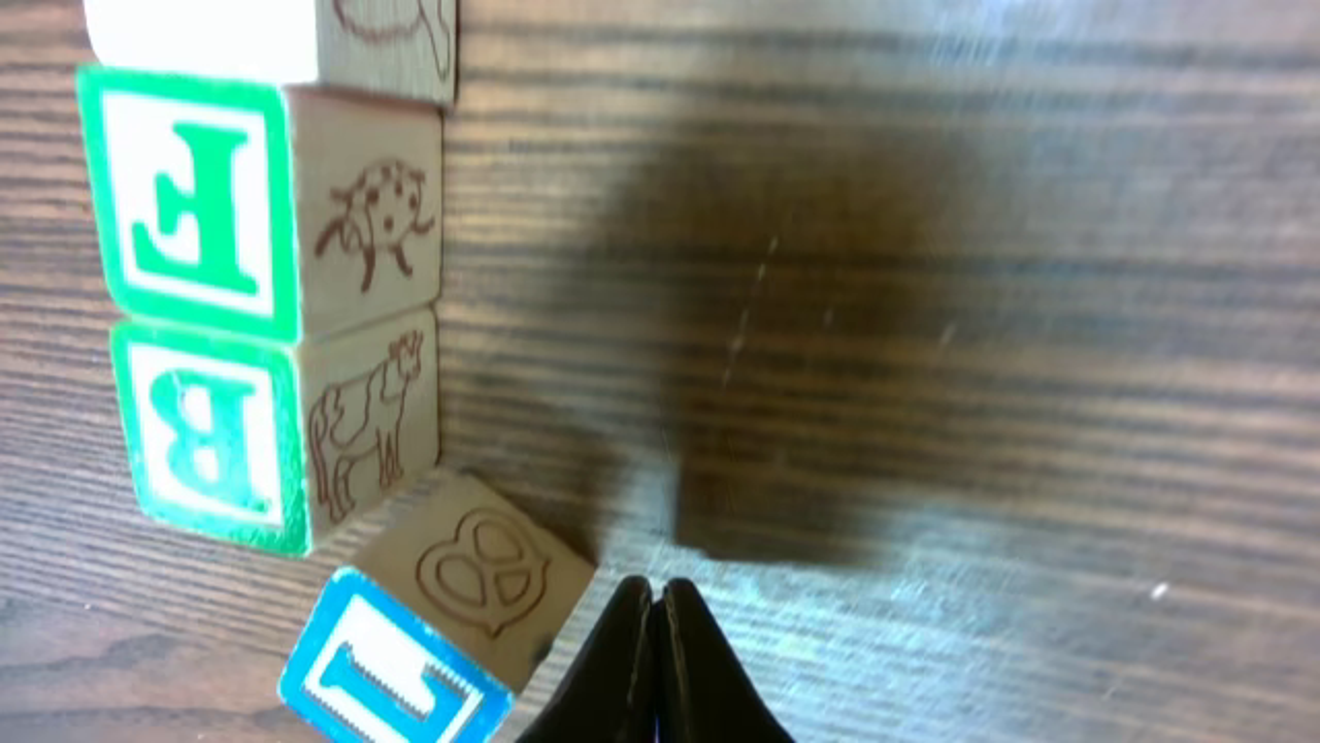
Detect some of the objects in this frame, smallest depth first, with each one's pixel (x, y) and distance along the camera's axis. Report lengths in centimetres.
wooden alphabet block: [244, 209]; 7.6 cm
wooden alphabet block: [384, 48]; 8.0 cm
wooden alphabet block: [273, 448]; 8.5 cm
wooden alphabet block: [432, 632]; 8.7 cm

